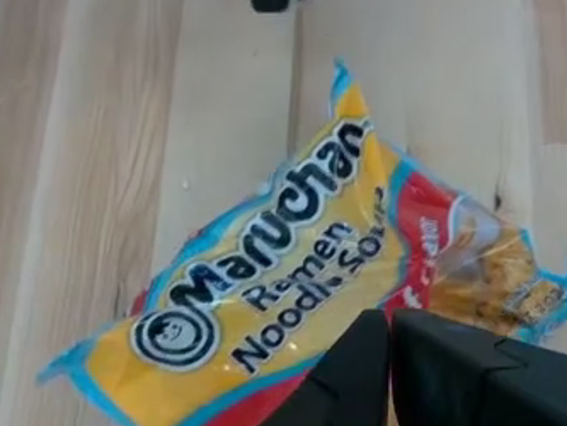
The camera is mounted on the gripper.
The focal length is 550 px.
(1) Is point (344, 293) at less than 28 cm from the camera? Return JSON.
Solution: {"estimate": true}
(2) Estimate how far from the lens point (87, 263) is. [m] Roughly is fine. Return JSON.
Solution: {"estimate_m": 0.19}
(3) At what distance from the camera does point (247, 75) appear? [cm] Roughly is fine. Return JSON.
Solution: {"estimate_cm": 21}
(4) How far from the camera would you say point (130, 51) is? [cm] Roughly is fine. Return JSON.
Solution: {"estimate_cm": 22}
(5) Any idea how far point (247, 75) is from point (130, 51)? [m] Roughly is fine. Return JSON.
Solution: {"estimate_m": 0.05}
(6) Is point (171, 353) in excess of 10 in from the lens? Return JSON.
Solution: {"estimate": false}
